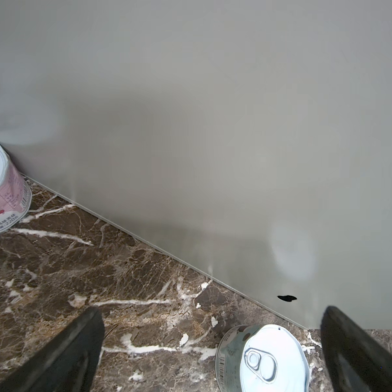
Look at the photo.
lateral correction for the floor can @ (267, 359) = right
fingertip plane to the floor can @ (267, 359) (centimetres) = 5.7
